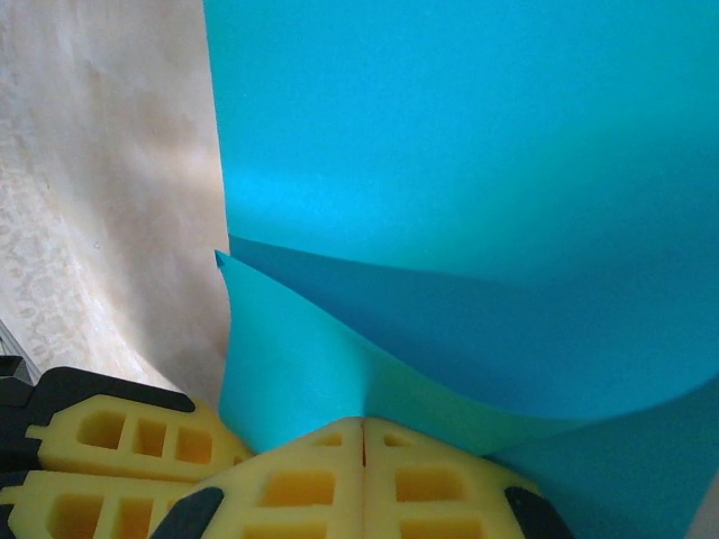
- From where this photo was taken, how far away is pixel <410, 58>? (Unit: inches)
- 2.5 in
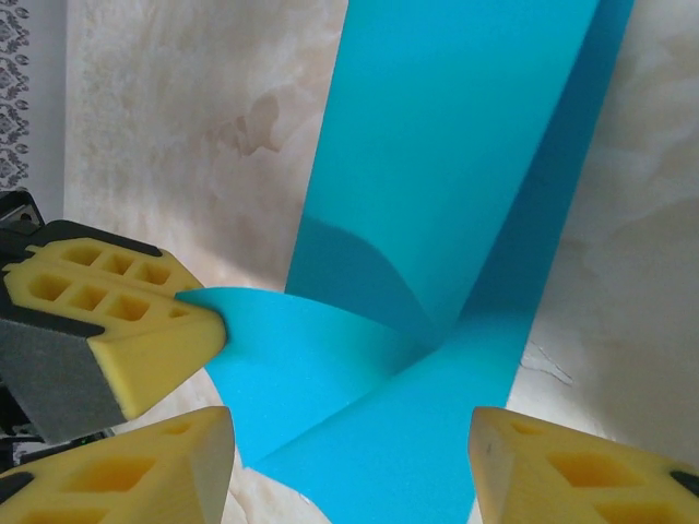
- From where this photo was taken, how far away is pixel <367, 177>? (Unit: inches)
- 5.8 in
